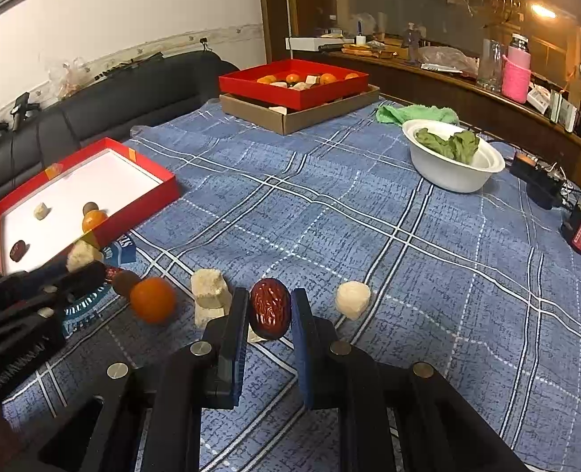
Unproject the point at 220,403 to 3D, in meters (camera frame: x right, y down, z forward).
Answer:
(-0.018, 0.045, 0.062)

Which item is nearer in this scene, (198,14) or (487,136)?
(487,136)

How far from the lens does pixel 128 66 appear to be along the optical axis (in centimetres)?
98.9

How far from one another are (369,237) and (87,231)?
282mm

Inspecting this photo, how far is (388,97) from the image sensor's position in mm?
721

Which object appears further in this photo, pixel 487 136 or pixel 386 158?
pixel 487 136

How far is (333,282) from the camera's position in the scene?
0.686 feet

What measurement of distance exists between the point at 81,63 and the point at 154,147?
114.4cm

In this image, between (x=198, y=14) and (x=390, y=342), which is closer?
(x=390, y=342)

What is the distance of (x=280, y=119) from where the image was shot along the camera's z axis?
40.7 cm

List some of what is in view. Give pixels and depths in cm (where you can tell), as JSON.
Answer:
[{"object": "green cloth", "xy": [418, 114]}, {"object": "wrinkled red date", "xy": [270, 308], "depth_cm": 11.0}, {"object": "brown ball", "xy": [125, 282], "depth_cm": 18.4}]

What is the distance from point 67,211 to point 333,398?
38.8 centimetres

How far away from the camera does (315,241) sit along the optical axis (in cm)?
24.1

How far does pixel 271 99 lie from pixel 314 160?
0.182 m

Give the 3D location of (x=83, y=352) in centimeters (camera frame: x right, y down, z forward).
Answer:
(-15.8, 9.3, 15.3)

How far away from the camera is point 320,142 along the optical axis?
394 mm

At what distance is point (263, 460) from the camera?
113 mm

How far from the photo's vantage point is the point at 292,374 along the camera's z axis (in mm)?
155
